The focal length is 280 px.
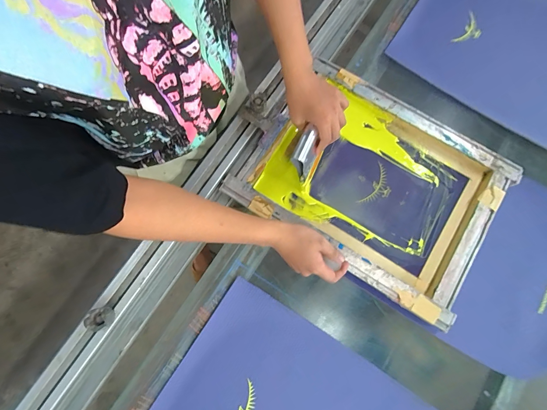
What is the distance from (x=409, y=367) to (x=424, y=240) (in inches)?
9.63

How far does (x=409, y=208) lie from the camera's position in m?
0.570

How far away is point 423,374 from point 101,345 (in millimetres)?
595

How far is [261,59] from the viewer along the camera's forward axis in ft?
5.925

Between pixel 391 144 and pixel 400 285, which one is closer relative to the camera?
pixel 400 285

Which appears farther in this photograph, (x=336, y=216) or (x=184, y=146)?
(x=336, y=216)

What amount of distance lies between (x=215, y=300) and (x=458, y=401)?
0.489m

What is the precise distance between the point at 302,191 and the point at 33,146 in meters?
0.426

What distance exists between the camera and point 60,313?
130.2 cm

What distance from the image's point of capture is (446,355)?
503mm

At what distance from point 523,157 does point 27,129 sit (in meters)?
0.842

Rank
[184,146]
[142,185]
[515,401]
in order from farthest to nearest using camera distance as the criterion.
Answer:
[515,401], [184,146], [142,185]

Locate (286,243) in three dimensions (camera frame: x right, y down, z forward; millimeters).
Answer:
(22, 64, 444)

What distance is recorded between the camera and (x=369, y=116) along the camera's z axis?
0.617m

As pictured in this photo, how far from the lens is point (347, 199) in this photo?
1.876ft

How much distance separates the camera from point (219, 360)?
1.667ft

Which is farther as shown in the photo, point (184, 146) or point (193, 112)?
point (184, 146)

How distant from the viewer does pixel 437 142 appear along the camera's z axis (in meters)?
0.586

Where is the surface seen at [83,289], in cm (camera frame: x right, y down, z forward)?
(-90.1, 40.6, 133.4)

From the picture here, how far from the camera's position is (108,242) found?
4.465ft

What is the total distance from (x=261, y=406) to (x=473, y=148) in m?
0.664

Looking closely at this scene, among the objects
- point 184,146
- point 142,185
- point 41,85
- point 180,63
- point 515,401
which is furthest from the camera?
point 515,401

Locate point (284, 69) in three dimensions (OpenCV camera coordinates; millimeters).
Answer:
(20, -222, 455)
